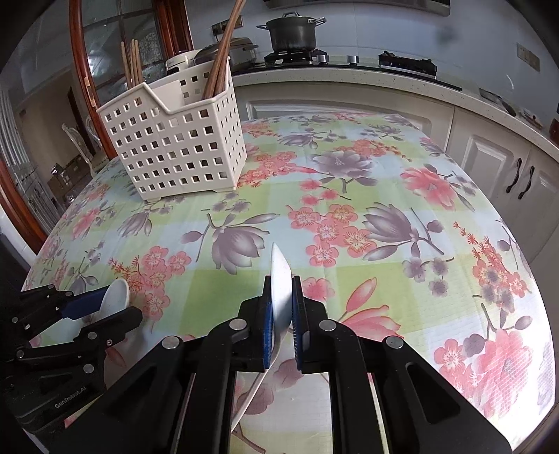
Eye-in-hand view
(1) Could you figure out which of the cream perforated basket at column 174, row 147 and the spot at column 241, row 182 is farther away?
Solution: the spot at column 241, row 182
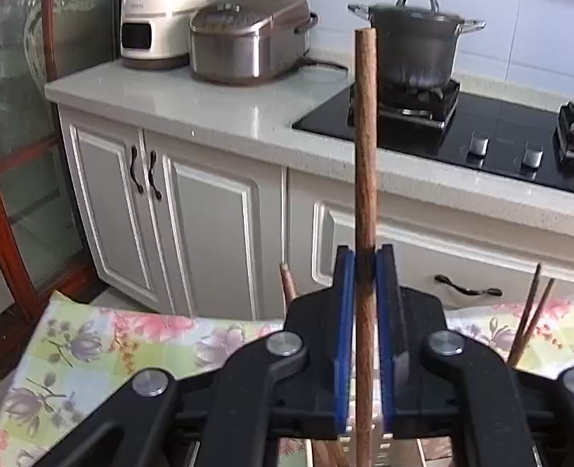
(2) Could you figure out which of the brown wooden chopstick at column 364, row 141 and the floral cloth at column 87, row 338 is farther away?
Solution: the floral cloth
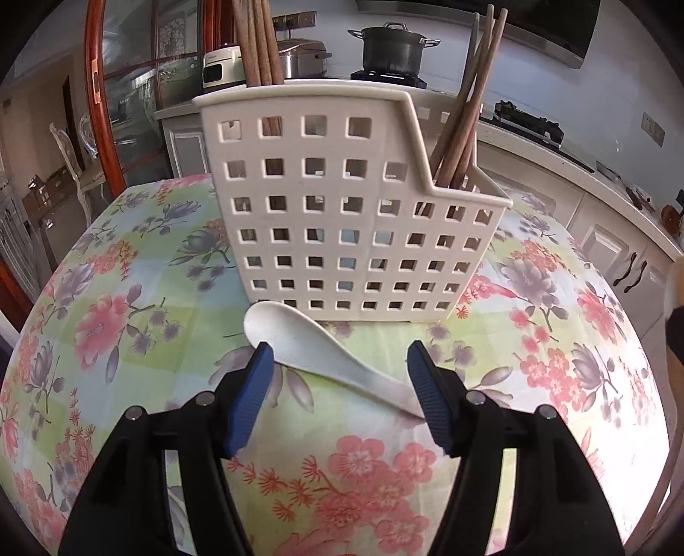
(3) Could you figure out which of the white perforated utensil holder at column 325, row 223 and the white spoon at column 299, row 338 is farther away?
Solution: the white spoon
